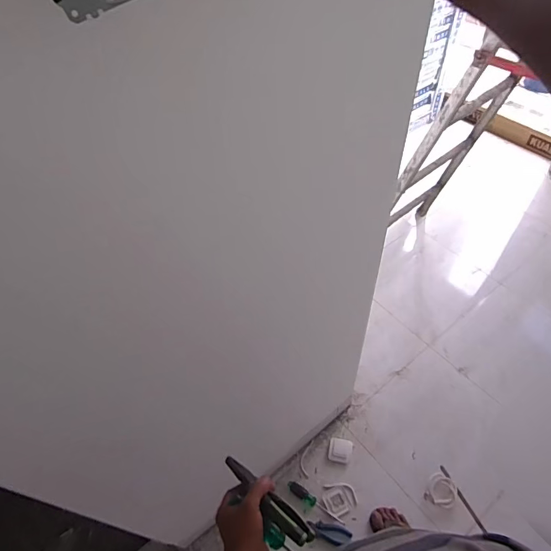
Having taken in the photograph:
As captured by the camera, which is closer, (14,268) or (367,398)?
(14,268)

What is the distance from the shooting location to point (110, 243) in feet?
3.38

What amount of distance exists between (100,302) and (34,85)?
52.2 centimetres

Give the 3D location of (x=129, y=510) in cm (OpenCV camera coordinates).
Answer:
(-40.3, 64.7, 110.3)

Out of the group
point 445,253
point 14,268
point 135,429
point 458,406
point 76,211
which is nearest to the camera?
point 14,268

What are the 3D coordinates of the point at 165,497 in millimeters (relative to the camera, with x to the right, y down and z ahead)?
(-319, 641, 1159)

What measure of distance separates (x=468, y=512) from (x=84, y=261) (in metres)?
1.42

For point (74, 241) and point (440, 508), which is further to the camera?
point (440, 508)

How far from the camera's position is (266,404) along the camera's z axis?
1335mm

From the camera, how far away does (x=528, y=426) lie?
1488mm

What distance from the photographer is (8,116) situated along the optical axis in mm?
740

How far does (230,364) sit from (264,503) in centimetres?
71.8

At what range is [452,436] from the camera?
1477 mm

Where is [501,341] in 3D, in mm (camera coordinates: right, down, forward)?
(945, 274, 1675)

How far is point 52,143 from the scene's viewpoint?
0.84 meters

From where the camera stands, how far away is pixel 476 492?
136.3 centimetres

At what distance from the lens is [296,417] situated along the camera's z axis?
1.37m

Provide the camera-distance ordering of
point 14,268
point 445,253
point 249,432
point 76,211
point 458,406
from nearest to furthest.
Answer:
1. point 14,268
2. point 76,211
3. point 249,432
4. point 458,406
5. point 445,253

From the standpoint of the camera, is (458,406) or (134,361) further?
(458,406)

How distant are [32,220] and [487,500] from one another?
5.204ft

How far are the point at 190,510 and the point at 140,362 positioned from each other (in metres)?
0.47

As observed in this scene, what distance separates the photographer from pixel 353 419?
1.55m

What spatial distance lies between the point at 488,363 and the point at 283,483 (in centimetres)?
96.0
